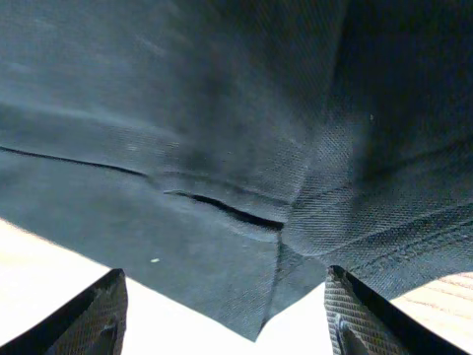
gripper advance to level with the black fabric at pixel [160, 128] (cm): 4.7
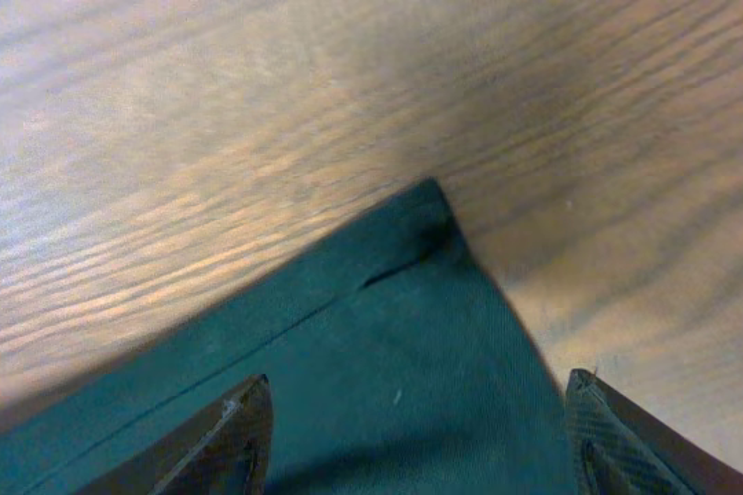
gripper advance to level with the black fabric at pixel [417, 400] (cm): 6.1
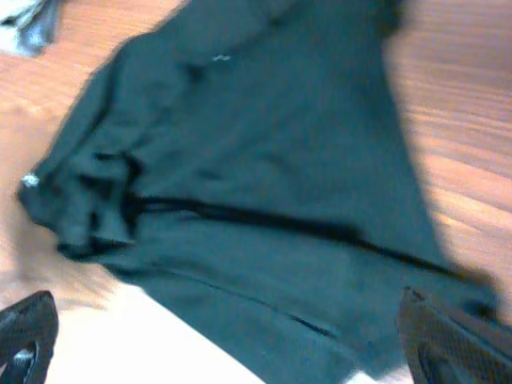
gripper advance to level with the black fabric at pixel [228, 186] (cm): 23.9
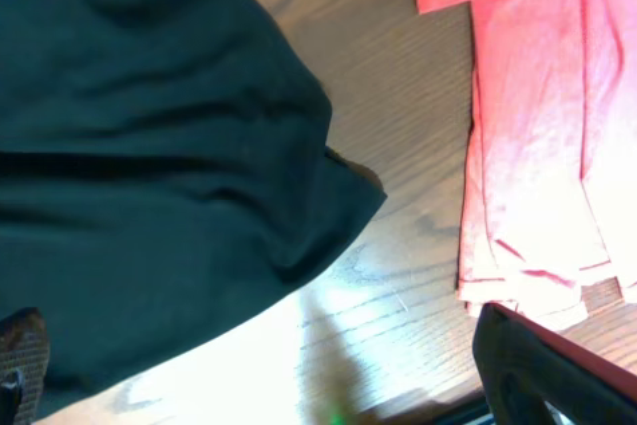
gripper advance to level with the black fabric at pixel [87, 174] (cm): 22.7
